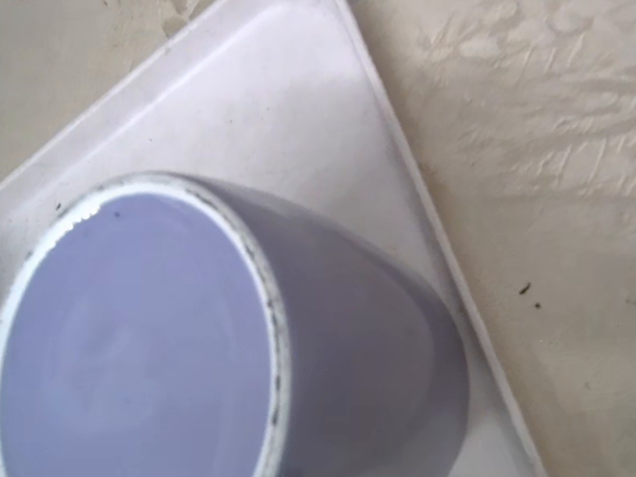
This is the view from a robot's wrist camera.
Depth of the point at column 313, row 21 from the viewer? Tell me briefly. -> That's 21.2cm.
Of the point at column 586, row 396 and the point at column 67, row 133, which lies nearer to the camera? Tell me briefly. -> That would be the point at column 586, row 396.
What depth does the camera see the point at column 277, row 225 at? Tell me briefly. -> I'd estimate 10.0cm.
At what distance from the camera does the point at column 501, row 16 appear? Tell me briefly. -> 18.1cm.
